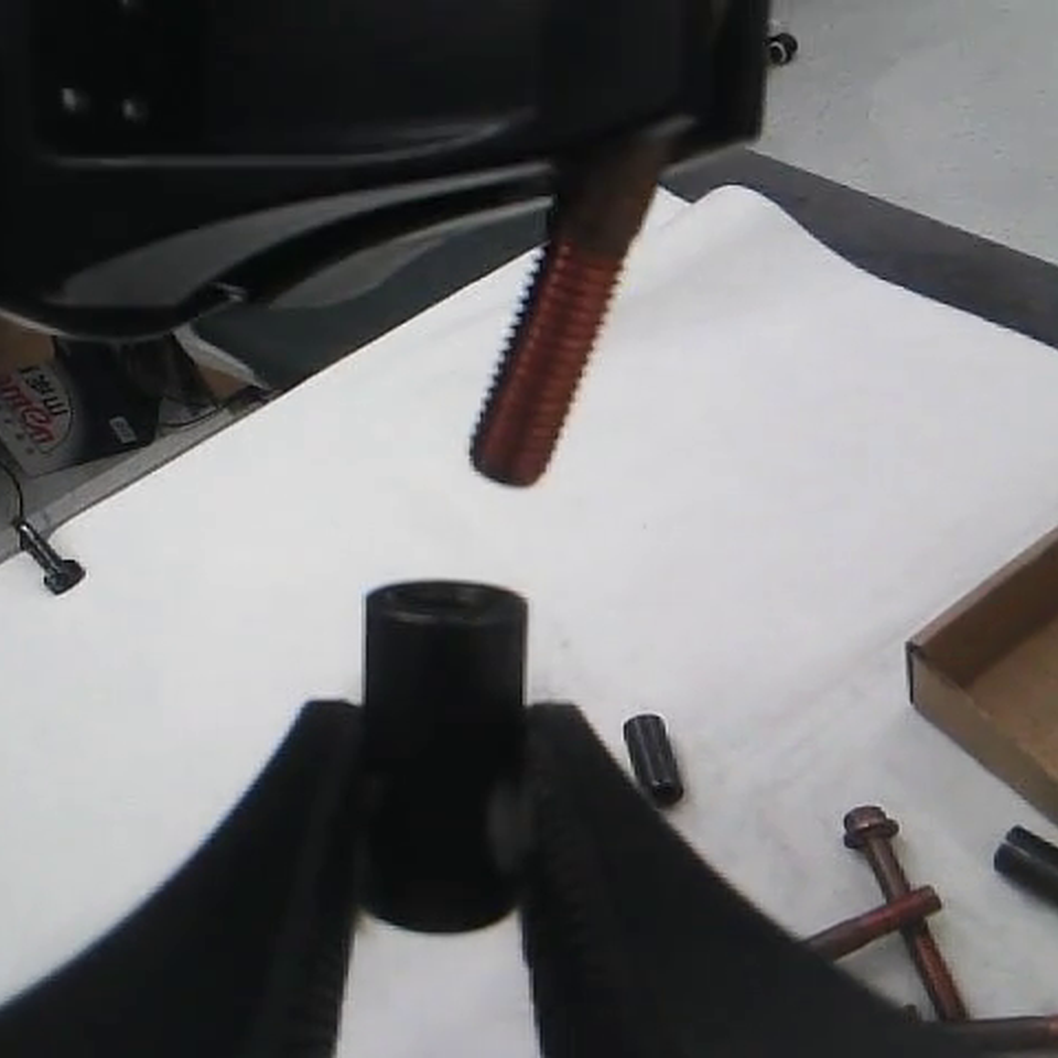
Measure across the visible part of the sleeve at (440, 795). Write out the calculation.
Physical size ≈ 3.5 cm
Opposite edges: (436, 930), (447, 580)
Size in pixels = √((447 - 436)² + (930 - 580)²) = 350 px
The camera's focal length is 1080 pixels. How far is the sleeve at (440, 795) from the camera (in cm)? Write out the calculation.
Distance from the camera = focal length × physical size / size in pixels = 1080 × 3.5 / 350 = 10.8 cm
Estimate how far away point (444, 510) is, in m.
0.601
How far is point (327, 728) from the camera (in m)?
0.106
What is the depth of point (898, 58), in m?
2.180
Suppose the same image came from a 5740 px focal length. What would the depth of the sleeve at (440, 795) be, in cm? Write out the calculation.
Distance from the camera = focal length × physical size / size in pixels = 5740 × 3.5 / 350 = 57.4 cm
